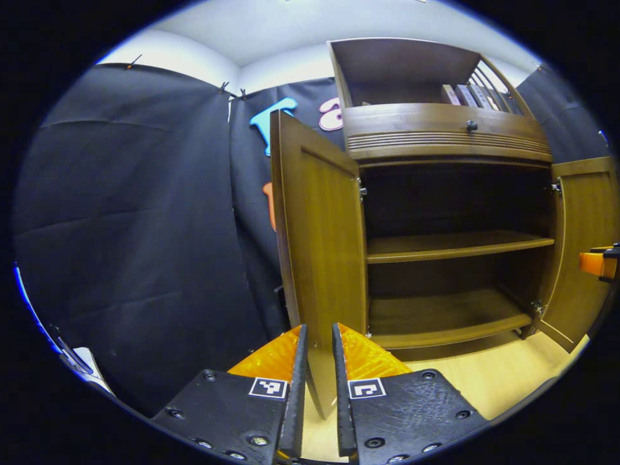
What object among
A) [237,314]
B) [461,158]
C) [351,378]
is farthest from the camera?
[237,314]

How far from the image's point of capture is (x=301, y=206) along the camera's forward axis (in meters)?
0.17

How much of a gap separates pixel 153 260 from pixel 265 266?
1.704 feet

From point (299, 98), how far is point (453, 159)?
967 mm

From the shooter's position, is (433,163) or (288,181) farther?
(433,163)

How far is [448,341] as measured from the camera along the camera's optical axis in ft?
1.12

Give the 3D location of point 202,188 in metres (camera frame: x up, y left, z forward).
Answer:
(0.197, 0.430, 0.726)

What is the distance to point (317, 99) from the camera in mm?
909

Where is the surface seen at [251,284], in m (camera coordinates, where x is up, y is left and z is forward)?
(-0.276, 0.278, 0.919)

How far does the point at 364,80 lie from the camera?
0.54 metres

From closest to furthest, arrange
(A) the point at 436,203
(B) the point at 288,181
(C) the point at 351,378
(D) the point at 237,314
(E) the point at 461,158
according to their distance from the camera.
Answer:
(C) the point at 351,378, (B) the point at 288,181, (E) the point at 461,158, (A) the point at 436,203, (D) the point at 237,314

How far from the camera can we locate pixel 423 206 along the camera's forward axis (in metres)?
0.64

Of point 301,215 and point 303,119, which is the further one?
point 303,119

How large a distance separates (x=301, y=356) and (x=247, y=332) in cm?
89.8

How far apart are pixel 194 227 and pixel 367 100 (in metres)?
0.81

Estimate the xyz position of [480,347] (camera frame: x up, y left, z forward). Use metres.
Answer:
(-0.352, -0.443, 0.319)

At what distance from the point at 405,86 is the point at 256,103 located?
785 millimetres

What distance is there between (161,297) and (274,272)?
544mm

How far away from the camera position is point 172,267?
0.59 m

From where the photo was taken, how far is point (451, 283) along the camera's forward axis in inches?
26.06

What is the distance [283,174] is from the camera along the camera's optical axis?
0.14 metres

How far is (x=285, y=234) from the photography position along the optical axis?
0.14m

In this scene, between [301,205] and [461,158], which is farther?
[461,158]
